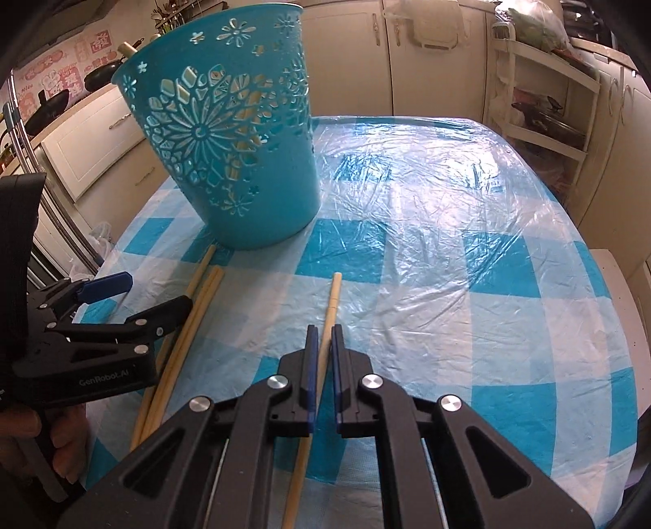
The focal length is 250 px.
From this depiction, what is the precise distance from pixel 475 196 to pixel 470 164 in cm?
6.0

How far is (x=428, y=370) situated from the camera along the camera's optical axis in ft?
0.358

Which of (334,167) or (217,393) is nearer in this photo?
(217,393)

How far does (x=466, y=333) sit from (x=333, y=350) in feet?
0.239

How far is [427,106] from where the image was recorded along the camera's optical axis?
2.440ft

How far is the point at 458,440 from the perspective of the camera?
0.156ft

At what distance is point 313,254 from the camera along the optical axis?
170 millimetres

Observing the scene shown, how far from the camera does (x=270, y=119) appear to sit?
0.115 m

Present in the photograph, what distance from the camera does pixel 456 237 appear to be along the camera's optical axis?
159 mm

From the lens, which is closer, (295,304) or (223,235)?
(295,304)

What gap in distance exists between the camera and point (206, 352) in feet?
0.440

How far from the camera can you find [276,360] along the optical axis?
12.7 cm

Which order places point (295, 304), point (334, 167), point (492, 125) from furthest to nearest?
point (492, 125)
point (334, 167)
point (295, 304)

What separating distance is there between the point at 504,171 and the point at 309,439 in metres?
0.288

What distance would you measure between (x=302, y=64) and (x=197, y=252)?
166mm

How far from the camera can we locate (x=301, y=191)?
16.7 centimetres

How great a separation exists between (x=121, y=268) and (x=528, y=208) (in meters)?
0.401

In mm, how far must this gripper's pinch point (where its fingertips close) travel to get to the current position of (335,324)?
11

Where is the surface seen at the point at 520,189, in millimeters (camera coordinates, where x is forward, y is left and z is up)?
(178, -191, 81)

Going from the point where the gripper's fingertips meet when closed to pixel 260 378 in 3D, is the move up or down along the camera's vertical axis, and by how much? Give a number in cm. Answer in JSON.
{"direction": "down", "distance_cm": 1.9}

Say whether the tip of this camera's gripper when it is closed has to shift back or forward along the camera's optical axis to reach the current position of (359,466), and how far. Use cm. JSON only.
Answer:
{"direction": "back", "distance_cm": 4.4}

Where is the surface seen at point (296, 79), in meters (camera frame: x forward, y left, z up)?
(0.111, 0.016, 0.111)

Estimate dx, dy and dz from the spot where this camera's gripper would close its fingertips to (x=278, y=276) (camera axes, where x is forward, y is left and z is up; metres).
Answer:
(0.034, 0.032, 0.034)

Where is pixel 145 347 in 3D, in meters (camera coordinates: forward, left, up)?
(0.086, 0.079, -0.033)

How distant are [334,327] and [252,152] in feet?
0.341

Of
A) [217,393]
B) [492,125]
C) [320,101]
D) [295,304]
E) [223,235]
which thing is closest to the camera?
[217,393]

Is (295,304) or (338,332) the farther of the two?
(295,304)
